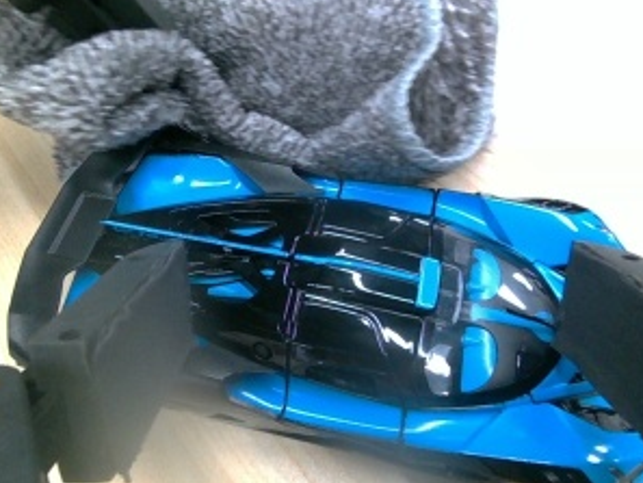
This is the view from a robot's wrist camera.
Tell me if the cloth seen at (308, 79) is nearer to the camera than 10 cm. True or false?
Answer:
false
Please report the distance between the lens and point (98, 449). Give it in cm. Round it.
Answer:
6 cm
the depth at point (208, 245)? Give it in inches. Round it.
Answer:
4 in
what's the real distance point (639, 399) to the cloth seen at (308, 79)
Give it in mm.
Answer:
99 mm
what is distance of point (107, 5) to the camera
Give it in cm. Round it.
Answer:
11 cm
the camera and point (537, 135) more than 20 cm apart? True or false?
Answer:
false
